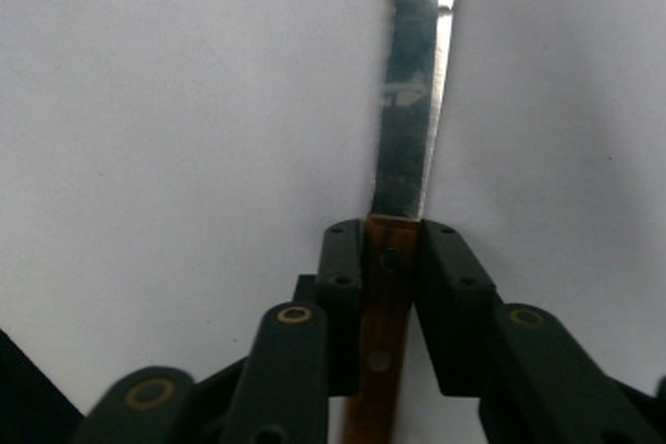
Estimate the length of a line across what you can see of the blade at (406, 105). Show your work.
Physical size: about 1.1 cm
Edge pixels: (383, 103), (438, 110)
Apparent size = sqrt((438 - 383)^2 + (110 - 103)^2) = 55 px
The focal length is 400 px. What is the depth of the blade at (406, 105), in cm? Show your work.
Depth = focal length * physical size / apparent size = 400 * 1.1 / 55 = 8.0 cm
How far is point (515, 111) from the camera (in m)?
0.10
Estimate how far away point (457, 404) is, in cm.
11.2
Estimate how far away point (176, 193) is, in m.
0.10
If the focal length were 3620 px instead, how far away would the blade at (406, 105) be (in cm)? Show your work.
Depth = focal length * physical size / apparent size = 3620 * 1.1 / 55 = 72.4 cm
